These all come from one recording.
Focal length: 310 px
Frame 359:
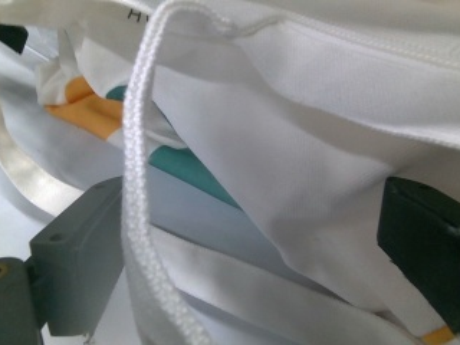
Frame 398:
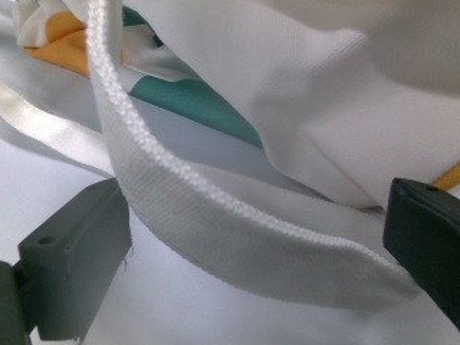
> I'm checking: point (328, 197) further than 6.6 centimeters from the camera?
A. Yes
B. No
A
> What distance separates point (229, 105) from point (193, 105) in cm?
2.3 centimeters
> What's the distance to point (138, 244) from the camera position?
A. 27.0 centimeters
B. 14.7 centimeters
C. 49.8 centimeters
B
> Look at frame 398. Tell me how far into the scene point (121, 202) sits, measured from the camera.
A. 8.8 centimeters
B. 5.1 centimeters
A
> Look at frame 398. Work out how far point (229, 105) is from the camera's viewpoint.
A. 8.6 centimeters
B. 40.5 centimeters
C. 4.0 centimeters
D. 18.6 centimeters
D
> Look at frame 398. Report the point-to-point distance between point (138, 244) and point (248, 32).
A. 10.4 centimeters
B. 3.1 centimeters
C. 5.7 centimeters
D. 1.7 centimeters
A
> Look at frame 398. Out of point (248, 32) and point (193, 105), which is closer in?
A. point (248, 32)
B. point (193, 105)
A
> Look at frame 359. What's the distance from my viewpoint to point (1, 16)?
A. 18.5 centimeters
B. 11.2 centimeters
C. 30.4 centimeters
A
